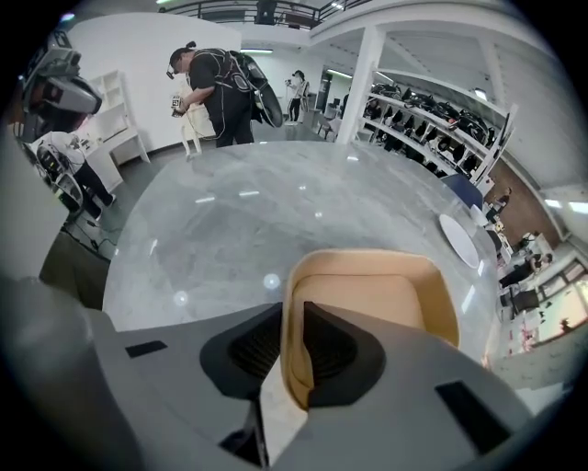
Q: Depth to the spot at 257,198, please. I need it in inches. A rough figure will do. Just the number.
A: 8
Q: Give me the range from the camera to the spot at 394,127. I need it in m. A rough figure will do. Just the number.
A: 1.65
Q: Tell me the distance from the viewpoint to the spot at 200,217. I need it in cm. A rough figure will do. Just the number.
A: 17
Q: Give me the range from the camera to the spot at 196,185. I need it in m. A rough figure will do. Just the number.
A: 0.21
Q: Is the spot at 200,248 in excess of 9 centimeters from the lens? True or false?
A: True
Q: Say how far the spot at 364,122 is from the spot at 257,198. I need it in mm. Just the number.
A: 2971
